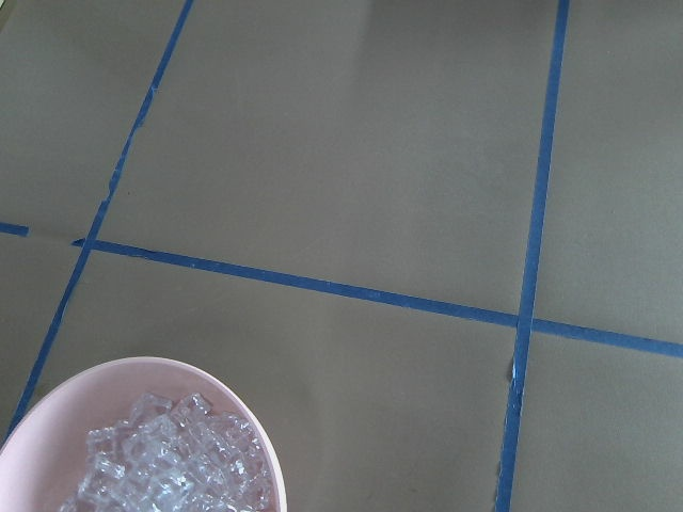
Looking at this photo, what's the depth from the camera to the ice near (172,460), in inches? 13.7
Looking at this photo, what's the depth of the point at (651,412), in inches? 14.0
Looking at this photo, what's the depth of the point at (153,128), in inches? 20.1
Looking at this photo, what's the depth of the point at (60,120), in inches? 21.1
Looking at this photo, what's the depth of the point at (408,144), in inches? 18.0
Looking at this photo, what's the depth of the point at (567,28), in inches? 18.6
